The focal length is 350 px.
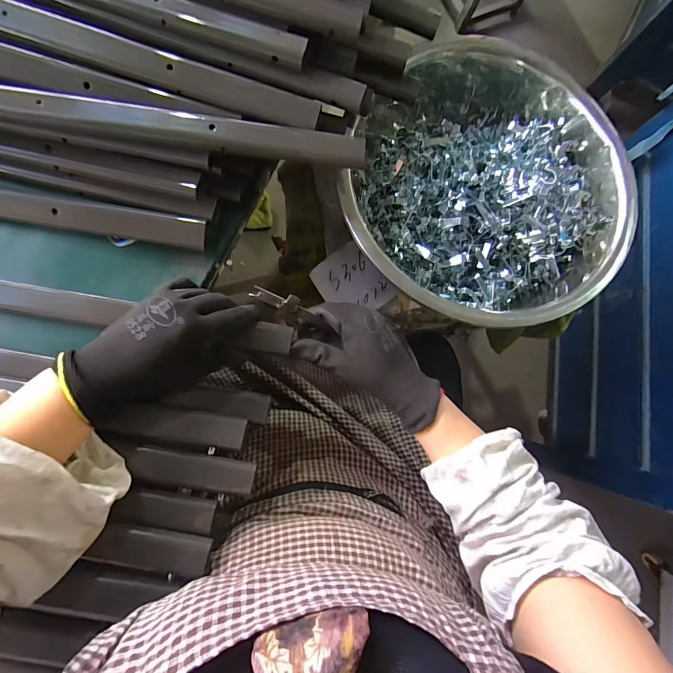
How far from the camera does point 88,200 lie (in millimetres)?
347

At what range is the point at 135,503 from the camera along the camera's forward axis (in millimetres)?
300

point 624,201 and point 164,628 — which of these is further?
point 624,201

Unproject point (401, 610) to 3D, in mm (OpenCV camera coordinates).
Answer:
(35, 148, 191)

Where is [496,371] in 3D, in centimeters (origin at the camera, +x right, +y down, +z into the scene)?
(54.8, 11.9, 121.3)

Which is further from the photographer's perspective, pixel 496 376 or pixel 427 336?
pixel 496 376

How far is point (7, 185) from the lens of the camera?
13.55 inches

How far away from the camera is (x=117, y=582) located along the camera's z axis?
0.28m

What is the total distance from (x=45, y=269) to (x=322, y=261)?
0.31 meters

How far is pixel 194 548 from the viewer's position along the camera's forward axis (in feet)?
0.92

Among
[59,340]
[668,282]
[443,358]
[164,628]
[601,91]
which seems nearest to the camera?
[164,628]

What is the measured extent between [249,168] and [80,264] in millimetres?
192

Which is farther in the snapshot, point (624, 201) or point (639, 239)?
point (639, 239)

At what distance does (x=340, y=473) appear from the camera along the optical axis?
408 millimetres

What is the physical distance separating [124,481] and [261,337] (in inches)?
6.33

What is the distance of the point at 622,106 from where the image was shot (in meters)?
1.39

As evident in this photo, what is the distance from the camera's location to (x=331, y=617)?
17.3 cm

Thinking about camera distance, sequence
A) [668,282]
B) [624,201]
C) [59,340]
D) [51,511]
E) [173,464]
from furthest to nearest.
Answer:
[668,282]
[624,201]
[59,340]
[173,464]
[51,511]

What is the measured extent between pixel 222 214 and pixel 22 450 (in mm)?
253

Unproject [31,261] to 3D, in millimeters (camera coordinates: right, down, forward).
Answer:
(-294, -72, 341)

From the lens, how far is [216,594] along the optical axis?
0.20 meters

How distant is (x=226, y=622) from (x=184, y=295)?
233mm

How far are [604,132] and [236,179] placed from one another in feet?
1.64
